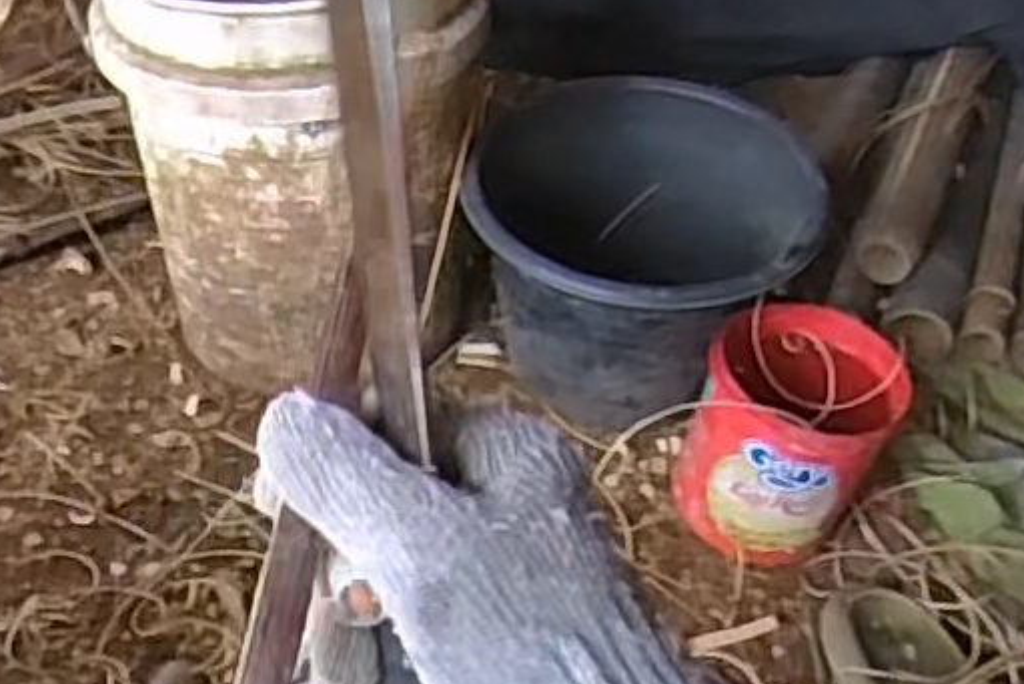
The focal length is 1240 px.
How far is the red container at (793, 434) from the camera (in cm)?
95.9
